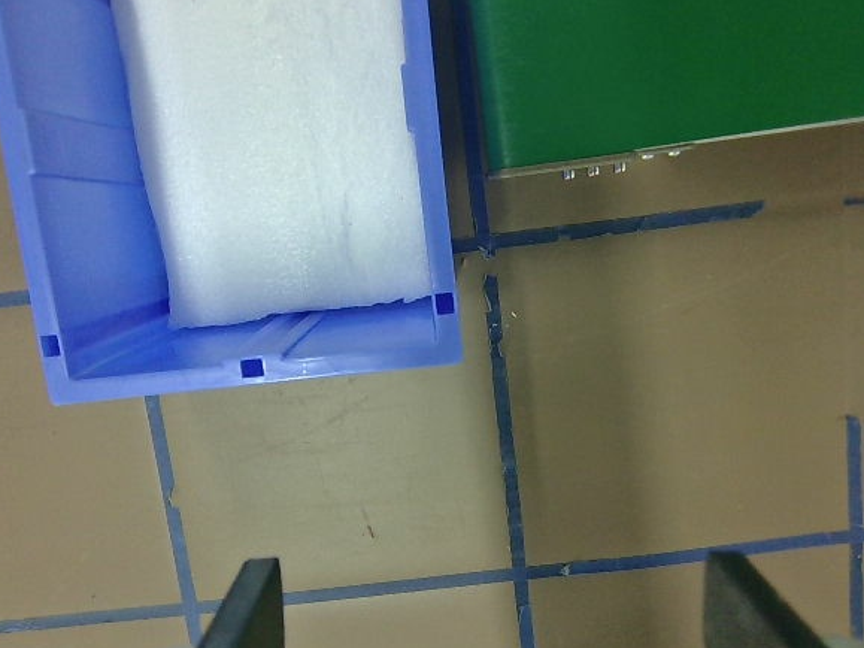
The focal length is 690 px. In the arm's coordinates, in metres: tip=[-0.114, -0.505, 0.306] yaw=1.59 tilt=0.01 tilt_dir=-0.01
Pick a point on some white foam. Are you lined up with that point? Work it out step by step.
White foam: pixel (266, 88)
Where the gripper would land: (455, 353)
Gap right in the picture ≈ -0.106 m
Gap up in the picture ≈ 0.165 m
Picture right, in the arm's axes = (cos(yaw), sin(yaw)) = (cos(1.59), sin(1.59)) = (-0.019, 1.000)
Picture up, in the arm's axes = (-sin(yaw), cos(yaw)) = (-1.000, -0.019)
Move = gap right · picture right + gap up · picture up = -0.106 · (-0.019, 1.000) + 0.165 · (-1.000, -0.019) = (-0.163, -0.109) m
Goal = tip + move = (-0.114, -0.505) + (-0.163, -0.109) = (-0.277, -0.614) m
Distance to move = √((-0.163)² + (-0.109)²) = 0.196 m
Lined up (within 0.02 m)? 0.196 ≥ 0.02, so no
